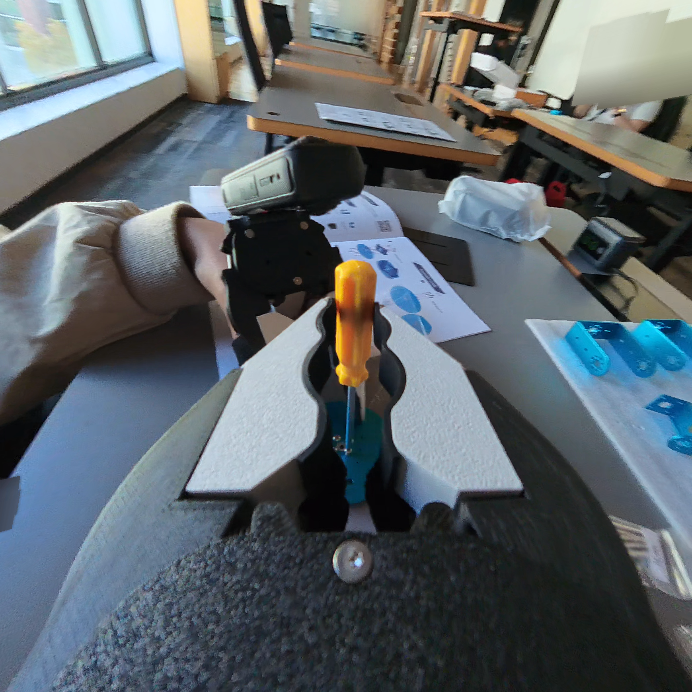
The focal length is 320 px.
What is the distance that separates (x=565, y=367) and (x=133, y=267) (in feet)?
1.34

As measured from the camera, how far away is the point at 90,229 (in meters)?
0.26

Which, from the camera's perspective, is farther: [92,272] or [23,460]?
[92,272]

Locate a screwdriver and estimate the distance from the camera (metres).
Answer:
(354,321), 0.140 metres

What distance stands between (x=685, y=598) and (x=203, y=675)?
0.30 m

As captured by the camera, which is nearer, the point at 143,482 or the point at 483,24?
the point at 143,482

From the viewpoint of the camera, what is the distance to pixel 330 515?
206 millimetres

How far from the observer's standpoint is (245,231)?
211 millimetres

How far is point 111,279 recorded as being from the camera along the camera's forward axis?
0.849 feet

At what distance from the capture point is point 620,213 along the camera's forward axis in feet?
4.39

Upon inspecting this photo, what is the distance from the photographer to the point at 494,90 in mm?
2534

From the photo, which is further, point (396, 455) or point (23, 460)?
point (23, 460)

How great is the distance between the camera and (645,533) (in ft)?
0.70

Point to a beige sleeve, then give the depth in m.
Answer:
(80, 288), 0.251 m

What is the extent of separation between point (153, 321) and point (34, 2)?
11.222ft

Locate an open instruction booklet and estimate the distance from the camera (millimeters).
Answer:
[394, 280], 401 millimeters

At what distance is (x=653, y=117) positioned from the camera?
2129 millimetres

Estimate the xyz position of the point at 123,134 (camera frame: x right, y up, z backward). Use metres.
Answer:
(-1.777, 1.700, -2.624)

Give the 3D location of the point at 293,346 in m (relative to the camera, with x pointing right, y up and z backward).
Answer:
(-0.016, 0.000, -0.105)

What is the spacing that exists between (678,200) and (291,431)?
1.99 m
